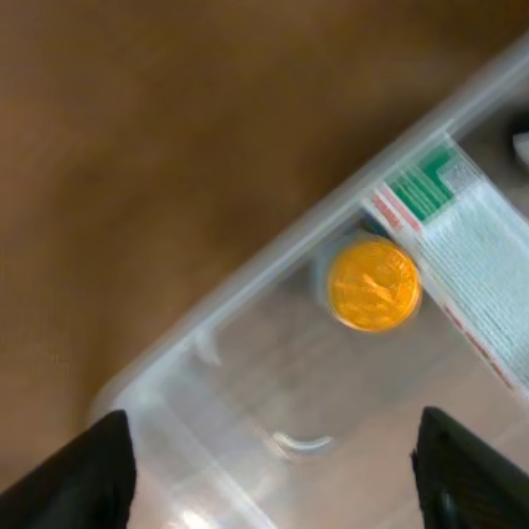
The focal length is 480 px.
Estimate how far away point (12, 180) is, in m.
0.237
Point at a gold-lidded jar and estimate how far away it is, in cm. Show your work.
Position in the image: (373, 287)
Opposite edges: (373, 237), (373, 331)
Apparent size = 331 - 237 = 94 px
Real size ~ 3.8 cm
Distance from the camera = focal length * real size / apparent size = 480 * 3.8 / 94 = 19.4 cm
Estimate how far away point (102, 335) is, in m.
0.251
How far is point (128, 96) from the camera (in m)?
0.232
